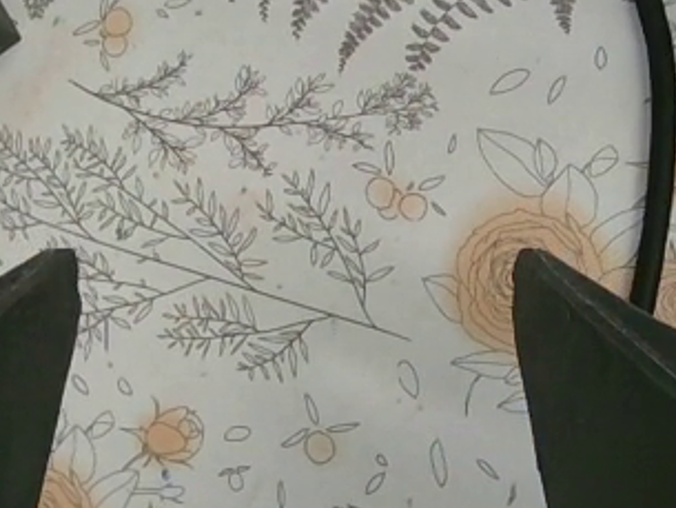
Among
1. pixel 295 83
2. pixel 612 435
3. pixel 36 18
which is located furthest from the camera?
pixel 36 18

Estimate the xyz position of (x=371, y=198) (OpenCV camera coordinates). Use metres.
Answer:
(0.010, -0.017, 0.261)

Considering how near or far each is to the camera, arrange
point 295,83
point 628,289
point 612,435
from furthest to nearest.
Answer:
point 295,83 → point 628,289 → point 612,435

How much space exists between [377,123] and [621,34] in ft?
0.243

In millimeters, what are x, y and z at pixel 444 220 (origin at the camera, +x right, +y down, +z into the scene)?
(31, -10, 256)

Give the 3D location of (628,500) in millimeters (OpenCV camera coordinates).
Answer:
(32, 27, 100)

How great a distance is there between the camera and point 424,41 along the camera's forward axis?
25.7 centimetres

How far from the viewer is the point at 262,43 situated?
268 mm

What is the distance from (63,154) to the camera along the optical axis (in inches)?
11.14

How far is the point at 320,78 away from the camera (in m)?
0.264

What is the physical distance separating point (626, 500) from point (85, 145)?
0.223 metres

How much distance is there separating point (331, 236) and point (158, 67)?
79 mm

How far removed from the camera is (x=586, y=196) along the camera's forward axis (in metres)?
0.247

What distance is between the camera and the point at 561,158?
0.249 metres

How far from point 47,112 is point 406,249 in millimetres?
129

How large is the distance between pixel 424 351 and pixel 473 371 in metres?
0.015

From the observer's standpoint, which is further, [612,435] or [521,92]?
[521,92]

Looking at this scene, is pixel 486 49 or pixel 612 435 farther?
pixel 486 49

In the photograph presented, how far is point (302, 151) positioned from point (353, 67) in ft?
0.099

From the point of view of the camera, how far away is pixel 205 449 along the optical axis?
0.271m

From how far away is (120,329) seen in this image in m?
0.278

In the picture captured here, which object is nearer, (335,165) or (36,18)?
(335,165)

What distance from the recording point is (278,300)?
266mm
